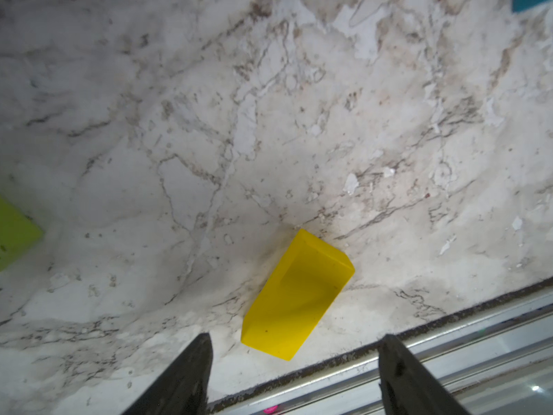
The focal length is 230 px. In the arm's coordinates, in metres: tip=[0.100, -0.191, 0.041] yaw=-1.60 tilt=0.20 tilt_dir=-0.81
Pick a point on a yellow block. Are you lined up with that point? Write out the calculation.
Yellow block: at (314, 270)
Going straight down, the gripper lands at: (289, 315)
Offset right in the image ~ 0.011 m
Offset up in the image ~ 0.023 m
Image right, in the arm's axes = (cos(yaw), sin(yaw)) = (cos(-1.60), sin(-1.60)) = (-0.029, -1.000)
Image up, in the arm's axes = (-sin(yaw), cos(yaw)) = (1.000, -0.029)
Move = offset right * image right + offset up * image up = 0.011 * (-0.029, -1.000) + 0.023 * (1.000, -0.029) = (0.023, -0.012) m
Target = tip + move = (0.100, -0.191) + (0.023, -0.012) = (0.123, -0.203) m
Length of the move = sqrt(0.023**2 + (-0.012)**2) = 0.026 m
Lined up (within 0.02 m)? 0.026 >= 0.02, so no
